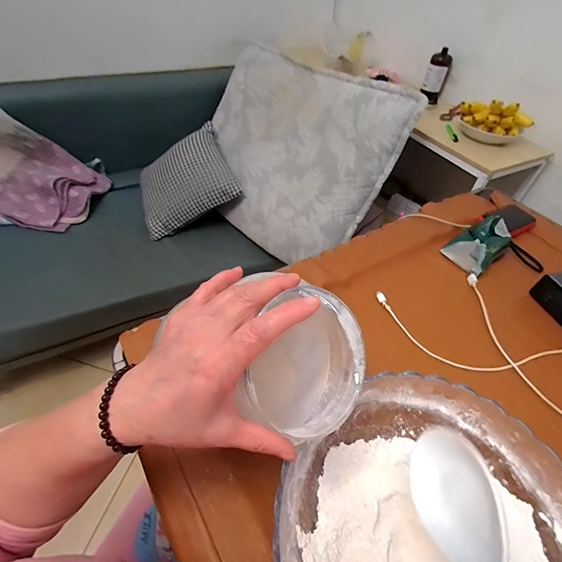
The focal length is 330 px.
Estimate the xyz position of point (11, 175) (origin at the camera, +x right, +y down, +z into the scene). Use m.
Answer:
(-0.979, -0.383, 1.194)

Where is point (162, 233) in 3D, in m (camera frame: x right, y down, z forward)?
(-0.425, -0.170, 1.183)

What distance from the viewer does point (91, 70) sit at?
3.621ft

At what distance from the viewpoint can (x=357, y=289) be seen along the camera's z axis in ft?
1.878

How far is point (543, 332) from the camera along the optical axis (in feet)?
1.803

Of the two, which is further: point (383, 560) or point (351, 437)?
point (351, 437)

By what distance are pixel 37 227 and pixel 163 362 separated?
1.244 meters

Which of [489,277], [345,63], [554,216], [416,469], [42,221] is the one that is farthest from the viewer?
[345,63]

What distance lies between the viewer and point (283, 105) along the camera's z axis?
3.792 ft

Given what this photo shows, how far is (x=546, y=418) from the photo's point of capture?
45.8 cm

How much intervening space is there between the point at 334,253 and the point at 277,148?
0.700m

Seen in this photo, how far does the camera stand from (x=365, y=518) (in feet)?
1.051

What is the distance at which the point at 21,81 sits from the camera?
3.673ft

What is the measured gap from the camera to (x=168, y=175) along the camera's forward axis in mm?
1206

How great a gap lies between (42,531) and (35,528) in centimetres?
1.0

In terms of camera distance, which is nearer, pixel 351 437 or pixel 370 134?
pixel 351 437

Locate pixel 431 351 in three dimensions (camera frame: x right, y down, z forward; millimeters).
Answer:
(238, 112, 521)

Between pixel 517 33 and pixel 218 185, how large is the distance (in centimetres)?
106.7

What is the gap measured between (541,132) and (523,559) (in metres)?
1.173

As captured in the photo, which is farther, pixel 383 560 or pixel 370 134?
pixel 370 134

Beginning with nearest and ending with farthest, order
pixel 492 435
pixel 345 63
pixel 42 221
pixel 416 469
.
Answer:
1. pixel 416 469
2. pixel 492 435
3. pixel 42 221
4. pixel 345 63

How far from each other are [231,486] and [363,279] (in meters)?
0.381

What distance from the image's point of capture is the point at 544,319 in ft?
1.865
